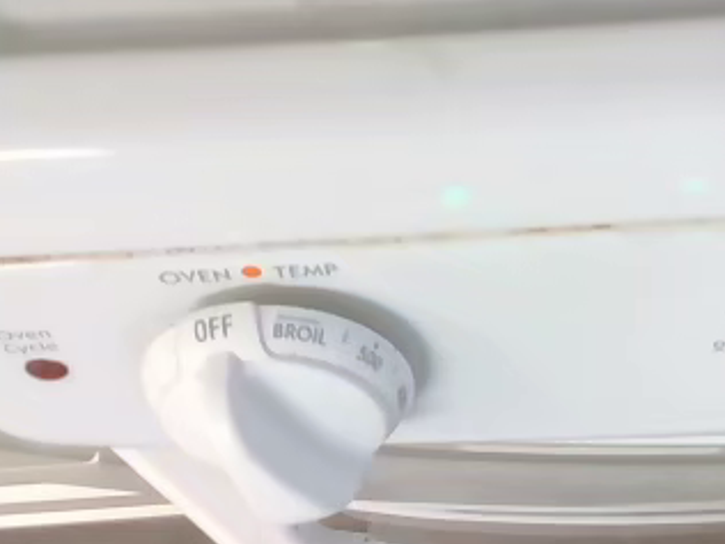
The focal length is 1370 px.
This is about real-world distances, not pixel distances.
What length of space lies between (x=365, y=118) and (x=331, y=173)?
1.4cm

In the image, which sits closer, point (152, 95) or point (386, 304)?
point (152, 95)

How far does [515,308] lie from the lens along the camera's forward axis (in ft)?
0.99

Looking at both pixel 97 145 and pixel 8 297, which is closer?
pixel 97 145

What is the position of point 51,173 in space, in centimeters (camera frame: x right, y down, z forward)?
(-6.0, -1.9, 27.7)

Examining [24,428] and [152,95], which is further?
[24,428]

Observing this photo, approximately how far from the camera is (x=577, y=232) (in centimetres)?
28.1

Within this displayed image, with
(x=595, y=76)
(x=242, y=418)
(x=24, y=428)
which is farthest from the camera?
(x=24, y=428)

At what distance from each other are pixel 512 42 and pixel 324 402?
8.9 centimetres

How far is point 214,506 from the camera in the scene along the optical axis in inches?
15.33

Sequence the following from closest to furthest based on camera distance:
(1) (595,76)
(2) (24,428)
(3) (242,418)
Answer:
(1) (595,76) < (3) (242,418) < (2) (24,428)

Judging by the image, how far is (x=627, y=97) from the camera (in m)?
0.26

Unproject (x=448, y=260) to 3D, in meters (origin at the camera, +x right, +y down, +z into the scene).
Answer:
(0.018, -0.002, 0.289)

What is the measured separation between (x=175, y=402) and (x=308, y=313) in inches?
1.43

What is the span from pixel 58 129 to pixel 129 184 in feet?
0.05

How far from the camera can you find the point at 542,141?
263mm

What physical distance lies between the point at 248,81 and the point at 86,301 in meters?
0.07

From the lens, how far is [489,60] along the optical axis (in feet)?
0.86

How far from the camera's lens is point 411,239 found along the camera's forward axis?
0.28 m

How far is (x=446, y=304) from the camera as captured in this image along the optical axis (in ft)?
0.99

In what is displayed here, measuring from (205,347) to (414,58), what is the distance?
0.254 ft

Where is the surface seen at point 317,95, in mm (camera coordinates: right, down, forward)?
(-8, -34, 267)

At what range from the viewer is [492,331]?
1.017ft
